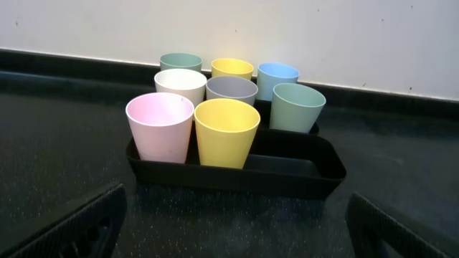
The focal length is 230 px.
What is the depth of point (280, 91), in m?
0.361
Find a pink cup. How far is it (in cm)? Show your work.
Location: (160, 111)
Opposite edges: (155, 161), (161, 93)
Apparent size = √((161 − 155)² + (161 − 93)²) = 68 px
Physical size ≈ 8.2 cm
Distance from the camera = focal length × physical size / apparent size = 230 × 8.2 / 68 = 27.7 cm
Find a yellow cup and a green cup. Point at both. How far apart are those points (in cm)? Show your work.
Yellow cup: at (226, 117), depth ≈ 29.4 cm
Green cup: at (297, 112), depth ≈ 31.4 cm
Gap in the image plane ≈ 9.6 cm
Depth gap = 31.4 − 29.4 = 2.0 cm
Distance = √(gap in the image plane² + depth gap²) = √(9.6² + 2.0²) = 9.8 cm
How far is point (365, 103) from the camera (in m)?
0.495
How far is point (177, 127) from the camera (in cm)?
24.6
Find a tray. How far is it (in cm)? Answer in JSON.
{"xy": [294, 168], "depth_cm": 33.6}
